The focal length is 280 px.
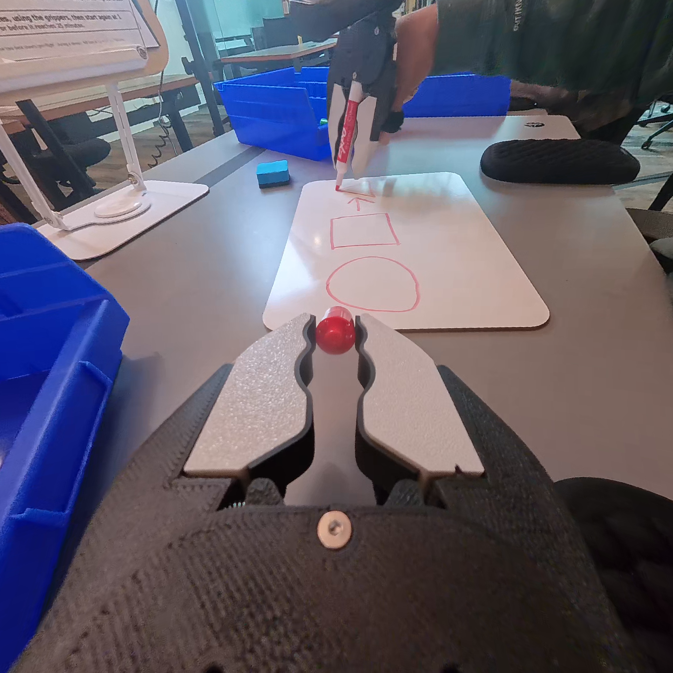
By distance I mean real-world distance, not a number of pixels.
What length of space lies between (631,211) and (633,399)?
1.450 ft

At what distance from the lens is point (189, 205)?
42.0 cm

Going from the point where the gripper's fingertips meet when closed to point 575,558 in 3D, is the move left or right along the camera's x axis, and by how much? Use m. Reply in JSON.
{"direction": "right", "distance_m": 0.043}

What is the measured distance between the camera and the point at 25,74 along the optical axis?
0.258 m

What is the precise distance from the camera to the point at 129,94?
1.449 meters

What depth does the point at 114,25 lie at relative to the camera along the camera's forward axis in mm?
327

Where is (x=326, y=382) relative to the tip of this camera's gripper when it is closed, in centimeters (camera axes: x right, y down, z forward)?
(-0.7, 4.1, 5.1)

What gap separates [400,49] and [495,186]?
0.647 feet

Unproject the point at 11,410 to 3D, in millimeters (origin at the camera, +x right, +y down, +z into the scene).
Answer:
(-226, 51, 196)

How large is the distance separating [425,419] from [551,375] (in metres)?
0.161

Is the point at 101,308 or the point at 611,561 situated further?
the point at 101,308

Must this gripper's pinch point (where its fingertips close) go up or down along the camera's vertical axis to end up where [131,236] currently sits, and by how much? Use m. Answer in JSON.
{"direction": "up", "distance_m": 0.118}

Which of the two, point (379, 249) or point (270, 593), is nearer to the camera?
point (270, 593)

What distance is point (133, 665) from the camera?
0.036 m

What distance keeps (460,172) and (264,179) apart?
29.8cm

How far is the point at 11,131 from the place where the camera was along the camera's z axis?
1101 millimetres

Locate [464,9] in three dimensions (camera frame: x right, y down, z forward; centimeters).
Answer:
(13.2, -33.6, 29.1)

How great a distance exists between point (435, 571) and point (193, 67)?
3.450 ft

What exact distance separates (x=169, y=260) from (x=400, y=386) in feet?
1.079

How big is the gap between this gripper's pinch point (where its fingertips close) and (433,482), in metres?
0.094

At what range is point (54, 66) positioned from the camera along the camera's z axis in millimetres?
275

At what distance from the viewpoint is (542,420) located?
16.6 centimetres

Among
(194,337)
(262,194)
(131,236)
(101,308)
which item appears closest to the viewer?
(101,308)

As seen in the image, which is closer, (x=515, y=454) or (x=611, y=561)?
(x=515, y=454)

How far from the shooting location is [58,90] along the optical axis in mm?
292

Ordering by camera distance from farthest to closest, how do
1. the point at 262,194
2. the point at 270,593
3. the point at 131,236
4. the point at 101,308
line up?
the point at 262,194
the point at 131,236
the point at 101,308
the point at 270,593

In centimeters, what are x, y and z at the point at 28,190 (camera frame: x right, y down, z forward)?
(-35.9, -17.1, 33.0)
